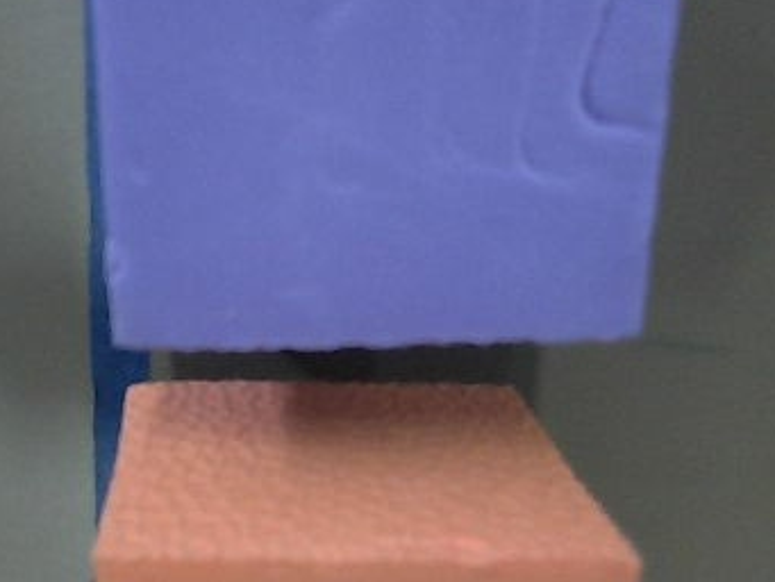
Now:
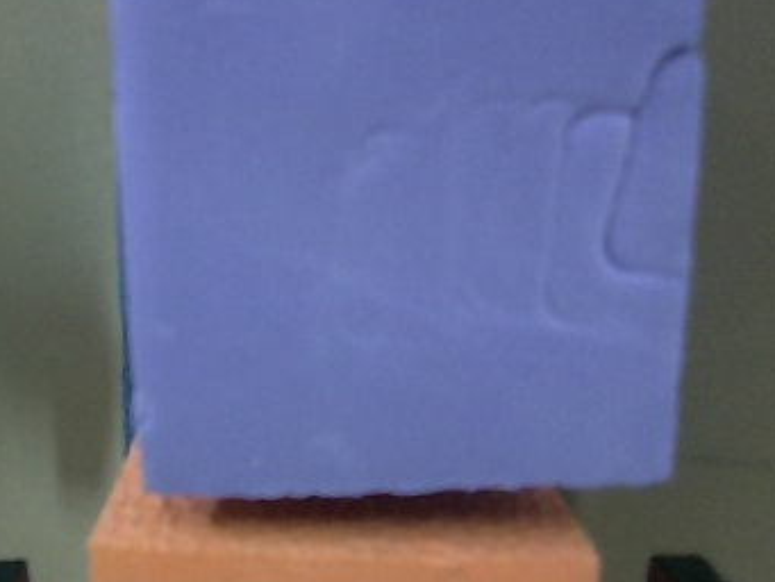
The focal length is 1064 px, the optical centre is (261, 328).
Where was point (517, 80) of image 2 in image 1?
out of view
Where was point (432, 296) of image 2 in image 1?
[410, 146]
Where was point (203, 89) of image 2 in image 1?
out of view
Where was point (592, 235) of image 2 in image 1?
[570, 85]
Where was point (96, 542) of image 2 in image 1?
moved
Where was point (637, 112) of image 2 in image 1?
out of view
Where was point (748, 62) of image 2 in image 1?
out of view
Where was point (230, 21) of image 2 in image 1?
out of view
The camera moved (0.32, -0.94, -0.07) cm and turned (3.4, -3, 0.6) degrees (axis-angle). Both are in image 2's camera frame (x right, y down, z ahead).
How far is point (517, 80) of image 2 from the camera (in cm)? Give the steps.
Match in image 1: out of view, so can't triangulate
Depth ≈ 10.7 cm
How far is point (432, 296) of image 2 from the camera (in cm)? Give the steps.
Match in image 1: (410, 146)
Lens distortion: small
Corrected for the turn = (410, 146) rotated by (-3.4, 3, -0.6) degrees = (464, 207)
Disparity in y = 207 - 296 = -89 px
Pixels from centre = 207 - 328 = -121 px
Depth = (focal length * move down - pixels from centre * move ahead) / disparity = (1064 * (-0.94) - (-121) * (-0.07)) / (-89) = (-1000.16 - 8.47) / (-89) = -1008.63 / (-89) = 11.3 cm
